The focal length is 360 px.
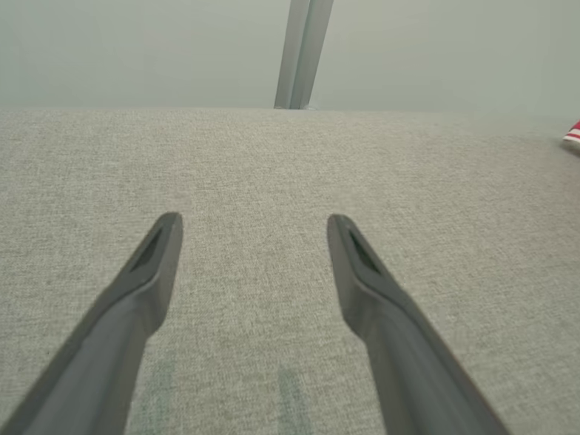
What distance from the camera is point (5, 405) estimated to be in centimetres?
11.1

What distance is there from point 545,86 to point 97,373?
39.96 inches

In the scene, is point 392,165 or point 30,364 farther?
point 392,165

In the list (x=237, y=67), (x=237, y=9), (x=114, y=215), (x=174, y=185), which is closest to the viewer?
(x=114, y=215)

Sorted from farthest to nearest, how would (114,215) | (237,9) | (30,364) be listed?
(237,9) > (114,215) > (30,364)

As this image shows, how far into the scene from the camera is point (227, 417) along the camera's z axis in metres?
0.127

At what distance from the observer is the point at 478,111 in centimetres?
82.9

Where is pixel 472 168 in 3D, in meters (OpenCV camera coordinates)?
(0.145, -0.040, 0.309)

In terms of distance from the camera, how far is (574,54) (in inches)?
31.29

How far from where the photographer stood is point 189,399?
12.8 cm

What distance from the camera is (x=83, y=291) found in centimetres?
15.0

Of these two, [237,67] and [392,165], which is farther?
[237,67]

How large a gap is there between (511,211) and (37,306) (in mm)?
288

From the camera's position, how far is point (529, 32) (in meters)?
0.732

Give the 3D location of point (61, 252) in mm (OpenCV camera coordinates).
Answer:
(-111, 17, 162)

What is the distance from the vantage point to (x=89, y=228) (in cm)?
17.7

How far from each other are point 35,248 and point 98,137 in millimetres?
121

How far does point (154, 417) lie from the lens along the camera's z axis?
0.121 m

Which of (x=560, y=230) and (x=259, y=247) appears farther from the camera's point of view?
(x=560, y=230)

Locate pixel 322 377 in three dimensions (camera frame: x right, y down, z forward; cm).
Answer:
(1.3, 6.3, 14.6)

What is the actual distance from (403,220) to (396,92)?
585 mm

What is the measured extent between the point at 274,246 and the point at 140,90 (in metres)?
0.507
